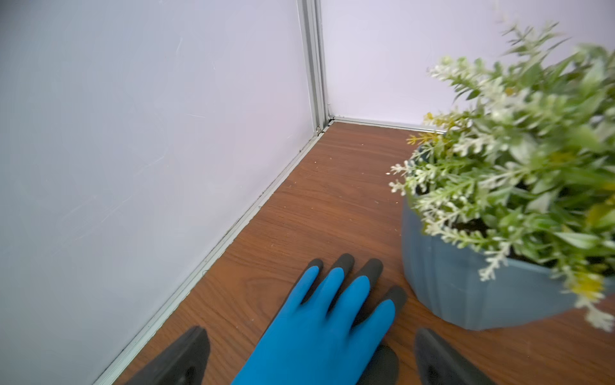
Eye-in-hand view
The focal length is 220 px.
Right now, the blue-and-grey glove seen at (326, 300) is 12 cm from the gripper tips.
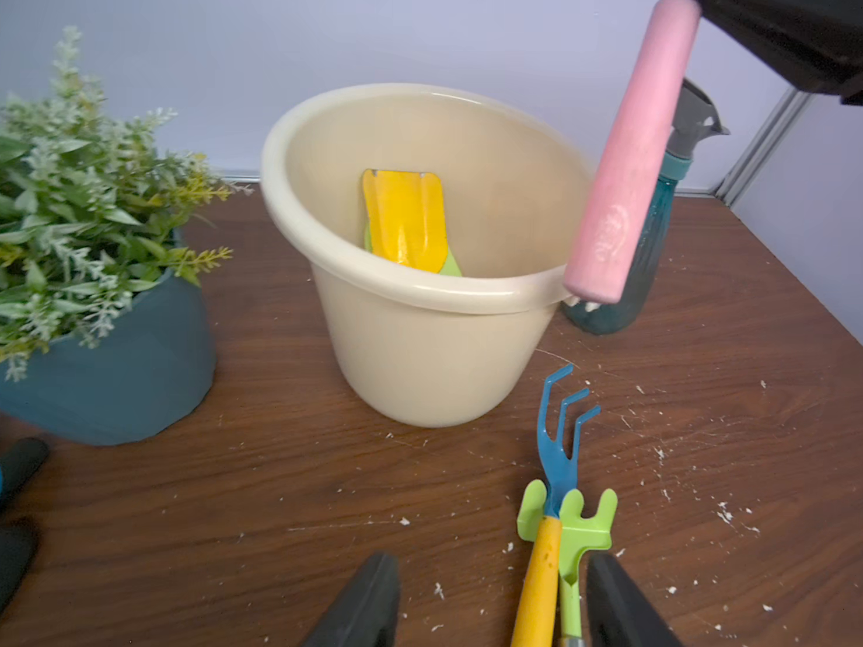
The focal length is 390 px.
Right now, the pink handle seen at (629, 158) is 14 cm from the gripper tips.
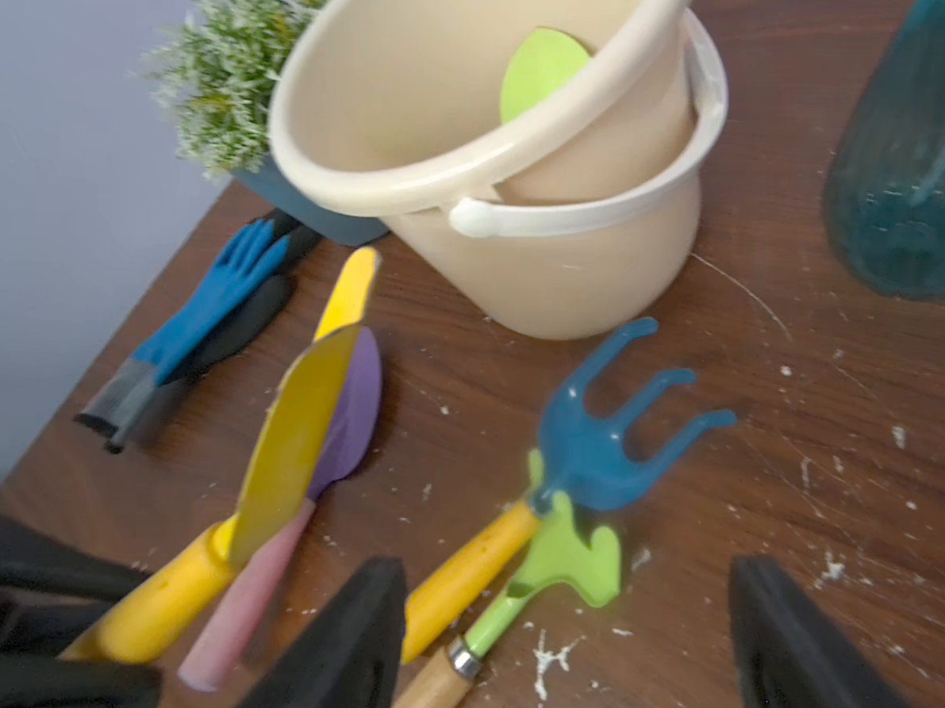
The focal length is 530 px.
Right now, the purple trowel seen at (357, 413) is 32 cm from the gripper tips.
